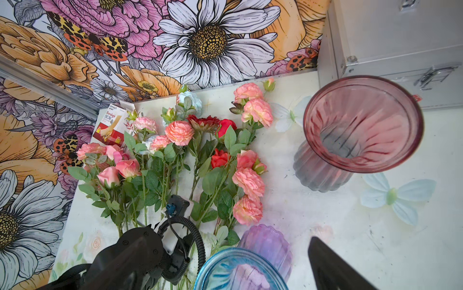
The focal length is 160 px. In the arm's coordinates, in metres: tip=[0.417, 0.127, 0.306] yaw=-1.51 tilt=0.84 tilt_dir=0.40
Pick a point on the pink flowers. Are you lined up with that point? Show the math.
Pink flowers: pixel (178, 132)
Spot straight below the gripper: (273, 218)
Error right in the picture ≈ -0.211 m
Error up in the picture ≈ 0.186 m
Picture right, in the arm's axes = (cos(yaw), sin(yaw)) = (cos(-1.51), sin(-1.51)) = (0.061, -0.998)
Picture up, in the arm's axes = (-sin(yaw), cos(yaw)) = (0.998, 0.061)
Move = error right × picture right + error up × picture up = -0.211 × (0.061, -0.998) + 0.186 × (0.998, 0.061) = (0.173, 0.222) m
Goal = tip + move = (0.417, 0.127) + (0.173, 0.222) = (0.590, 0.349) m
Length of the move = √(0.173² + 0.222²) = 0.281 m
Lined up (within 0.02 m)? 0.281 ≥ 0.02, so no
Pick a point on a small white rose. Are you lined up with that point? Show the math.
Small white rose: pixel (193, 97)
Spot straight below the gripper: (273, 218)
Error right in the picture ≈ -0.197 m
Error up in the picture ≈ 0.300 m
Picture right, in the arm's axes = (cos(yaw), sin(yaw)) = (cos(-1.51), sin(-1.51)) = (0.061, -0.998)
Picture up, in the arm's axes = (-sin(yaw), cos(yaw)) = (0.998, 0.061)
Move = error right × picture right + error up × picture up = -0.197 × (0.061, -0.998) + 0.300 × (0.998, 0.061) = (0.287, 0.215) m
Goal = tip + move = (0.417, 0.127) + (0.287, 0.215) = (0.704, 0.342) m
Length of the move = √(0.287² + 0.215²) = 0.359 m
Lined up (within 0.02 m)? 0.359 ≥ 0.02, so no
